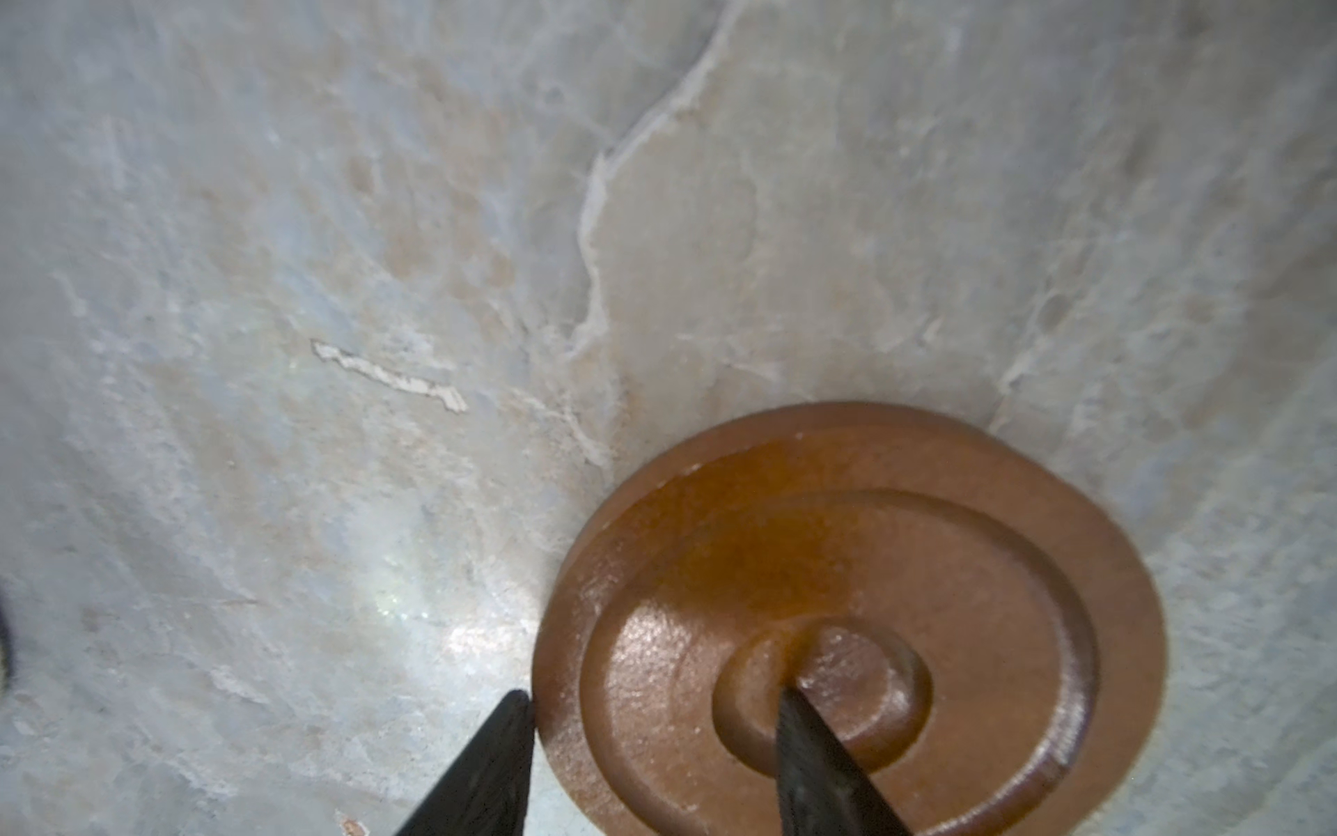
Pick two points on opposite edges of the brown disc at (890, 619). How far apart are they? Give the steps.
Real size ≈ 10.1 cm
Edge pixels: (544, 619), (1161, 619)
Apparent size = 1161 - 544 = 617 px
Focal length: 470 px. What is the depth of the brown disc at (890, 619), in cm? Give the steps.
Depth = focal length * real size / apparent size = 470 * 10.1 / 617 = 7.7 cm
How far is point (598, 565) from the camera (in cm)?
8.0
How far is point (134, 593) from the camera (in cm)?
10.7
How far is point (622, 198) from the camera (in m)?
0.069
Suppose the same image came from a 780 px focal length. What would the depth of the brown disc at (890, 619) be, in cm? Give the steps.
Depth = focal length * real size / apparent size = 780 * 10.1 / 617 = 12.8 cm
